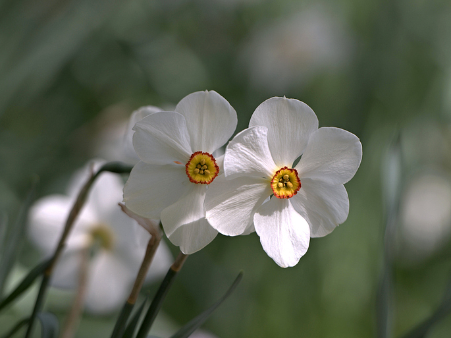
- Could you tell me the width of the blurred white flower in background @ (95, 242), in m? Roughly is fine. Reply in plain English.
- A gripper closing on the blurred white flower in background @ (95, 242) needs an opening of about 0.05 m.
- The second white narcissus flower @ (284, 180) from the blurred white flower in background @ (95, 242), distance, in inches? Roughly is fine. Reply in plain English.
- The vector from the second white narcissus flower @ (284, 180) to the blurred white flower in background @ (95, 242) has a length of 5 in.
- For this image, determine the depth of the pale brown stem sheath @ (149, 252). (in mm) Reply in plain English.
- From where the picture was taken, the pale brown stem sheath @ (149, 252) is about 230 mm away.
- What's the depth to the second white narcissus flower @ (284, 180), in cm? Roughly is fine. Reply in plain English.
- The second white narcissus flower @ (284, 180) sits 22 cm from the camera.
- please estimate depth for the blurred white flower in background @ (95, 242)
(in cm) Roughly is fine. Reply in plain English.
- In camera coordinates, the blurred white flower in background @ (95, 242) has a depth of 32 cm.
